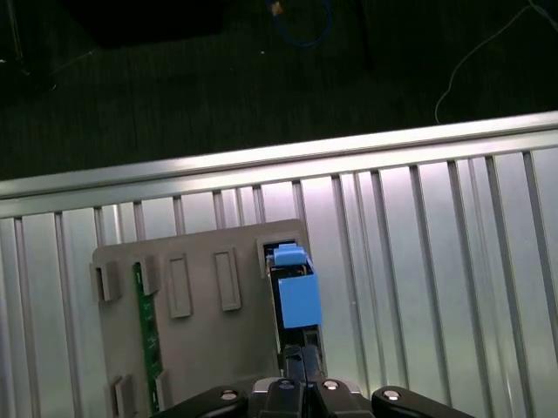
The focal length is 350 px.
depth to the surface at (121, 50):
1155 millimetres.
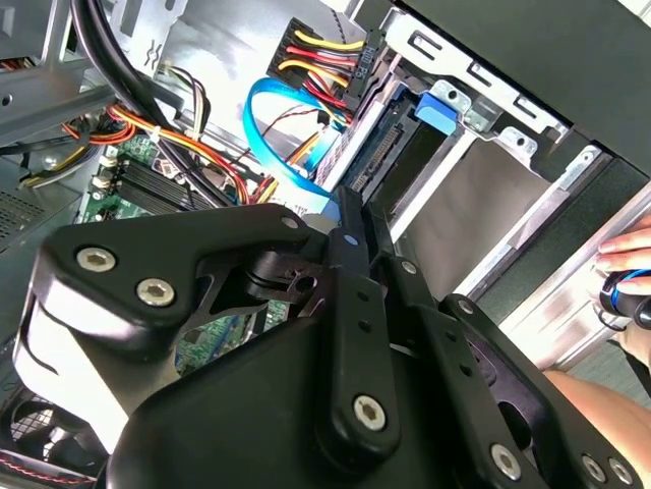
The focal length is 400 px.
depth to the surface at (69, 155):
318 millimetres.
